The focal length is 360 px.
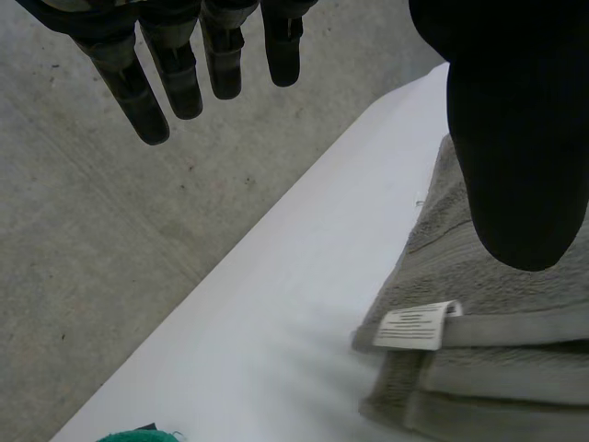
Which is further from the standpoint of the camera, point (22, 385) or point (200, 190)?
point (200, 190)

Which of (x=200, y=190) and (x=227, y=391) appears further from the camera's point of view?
(x=200, y=190)

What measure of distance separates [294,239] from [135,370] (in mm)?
313

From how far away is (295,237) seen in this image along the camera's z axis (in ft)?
1.77

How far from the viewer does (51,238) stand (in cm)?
56.4

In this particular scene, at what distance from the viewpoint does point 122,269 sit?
61.5 centimetres

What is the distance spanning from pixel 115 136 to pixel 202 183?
0.17m

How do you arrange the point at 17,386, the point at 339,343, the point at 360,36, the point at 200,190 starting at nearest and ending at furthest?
the point at 339,343 → the point at 17,386 → the point at 200,190 → the point at 360,36

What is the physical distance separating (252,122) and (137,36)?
0.848ft

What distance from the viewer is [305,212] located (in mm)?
604

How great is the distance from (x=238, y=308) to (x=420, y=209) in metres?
0.26

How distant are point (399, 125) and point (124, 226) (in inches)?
20.10

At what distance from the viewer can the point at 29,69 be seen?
560 millimetres

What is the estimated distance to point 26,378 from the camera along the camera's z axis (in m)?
0.54

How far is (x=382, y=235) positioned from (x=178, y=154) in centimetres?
44.9

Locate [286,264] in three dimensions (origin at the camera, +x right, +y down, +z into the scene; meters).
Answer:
(-0.012, 0.054, 0.485)

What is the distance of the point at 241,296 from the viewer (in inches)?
19.77

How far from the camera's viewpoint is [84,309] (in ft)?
1.91

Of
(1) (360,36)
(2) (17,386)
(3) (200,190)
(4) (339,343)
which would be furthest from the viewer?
(1) (360,36)

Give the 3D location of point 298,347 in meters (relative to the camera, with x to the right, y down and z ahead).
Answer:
(0.003, 0.113, 0.329)

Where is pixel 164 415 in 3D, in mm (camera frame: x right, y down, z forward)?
(-141, 207, 386)

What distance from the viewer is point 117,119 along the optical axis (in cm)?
62.3

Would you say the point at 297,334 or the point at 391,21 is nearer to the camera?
the point at 297,334
